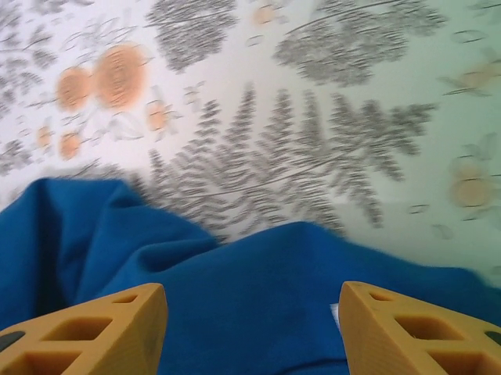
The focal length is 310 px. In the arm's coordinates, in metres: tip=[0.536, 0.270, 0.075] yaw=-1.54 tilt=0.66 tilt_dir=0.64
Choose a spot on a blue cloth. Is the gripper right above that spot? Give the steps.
Blue cloth: at (249, 300)
Spot straight below the gripper: (288, 275)
Error right in the image: about -0.014 m
Error up in the image: about -0.010 m
Image right, in the arm's axes = (cos(yaw), sin(yaw)) = (cos(-1.54), sin(-1.54)) = (0.031, -1.000)
Image up, in the arm's axes = (-sin(yaw), cos(yaw)) = (1.000, 0.031)
Move = error right * image right + error up * image up = -0.014 * (0.031, -1.000) + (-0.010) * (1.000, 0.031) = (-0.010, 0.014) m
New position = tip + move = (0.536, 0.270) + (-0.010, 0.014) = (0.526, 0.284) m
Length of the move = sqrt((-0.010)^2 + 0.014^2) = 0.017 m
Lined up (within 0.02 m)? 0.017 < 0.02, so yes
